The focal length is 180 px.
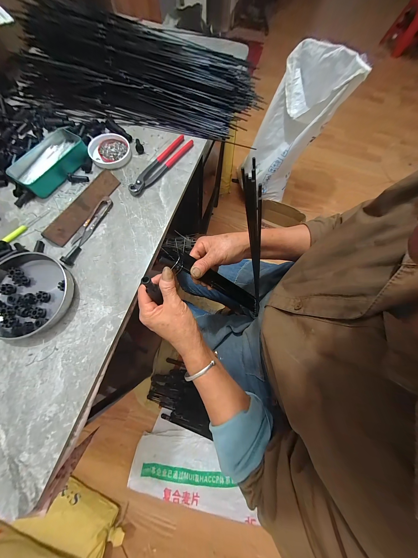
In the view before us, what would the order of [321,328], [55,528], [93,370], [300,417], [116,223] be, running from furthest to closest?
[55,528] → [116,223] → [93,370] → [321,328] → [300,417]

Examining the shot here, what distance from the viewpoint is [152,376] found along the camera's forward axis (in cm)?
92.1

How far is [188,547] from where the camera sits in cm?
80.3

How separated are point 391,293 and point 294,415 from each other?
0.141 m

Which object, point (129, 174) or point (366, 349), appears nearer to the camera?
point (366, 349)

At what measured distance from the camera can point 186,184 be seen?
40.3 cm

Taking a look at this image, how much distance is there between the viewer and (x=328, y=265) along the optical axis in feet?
0.801

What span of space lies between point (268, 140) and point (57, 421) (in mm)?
1383

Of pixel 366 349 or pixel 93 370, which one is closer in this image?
pixel 366 349

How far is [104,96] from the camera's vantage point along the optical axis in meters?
0.447

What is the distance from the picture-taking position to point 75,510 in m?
0.723

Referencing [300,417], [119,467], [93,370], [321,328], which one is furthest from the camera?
[119,467]

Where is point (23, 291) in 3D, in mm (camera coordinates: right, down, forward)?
(-335, 23, 321)

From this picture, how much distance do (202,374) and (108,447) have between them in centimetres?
106.5

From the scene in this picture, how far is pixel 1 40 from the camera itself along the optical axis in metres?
0.431

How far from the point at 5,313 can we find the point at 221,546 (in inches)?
52.54

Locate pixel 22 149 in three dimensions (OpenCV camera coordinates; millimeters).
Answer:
(-421, -292, 399)

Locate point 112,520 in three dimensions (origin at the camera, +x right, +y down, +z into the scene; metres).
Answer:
(-0.410, 1.026, 0.753)

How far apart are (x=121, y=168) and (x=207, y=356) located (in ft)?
1.447

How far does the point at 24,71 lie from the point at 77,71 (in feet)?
0.555

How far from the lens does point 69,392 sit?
0.274 m

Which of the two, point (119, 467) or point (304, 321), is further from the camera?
point (119, 467)

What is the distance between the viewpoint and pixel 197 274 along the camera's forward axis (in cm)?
28.4
